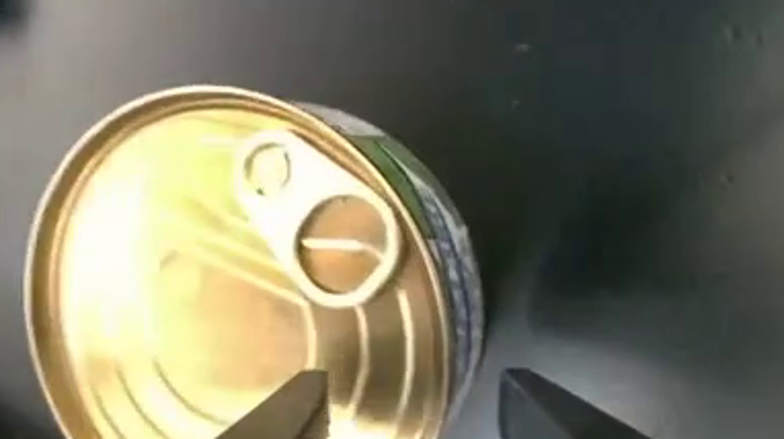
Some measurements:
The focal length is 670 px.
Input: If I wanted my jaws lined up with the gold-lidded can at (239, 314), how far would I slide sideways? Report lengths in mm. Answer in a sentence.
Output: In the left-right direction, the gold-lidded can at (239, 314) is displaced from the claw by 31 mm to the left.
Input: How far forward along the gripper's axis does the gold-lidded can at (239, 314) sit relative to the gripper's fingertips? Report lengths in mm. Answer in a sentence.
Output: The approach depth from the fingertips to the gold-lidded can at (239, 314) is about 9 mm.
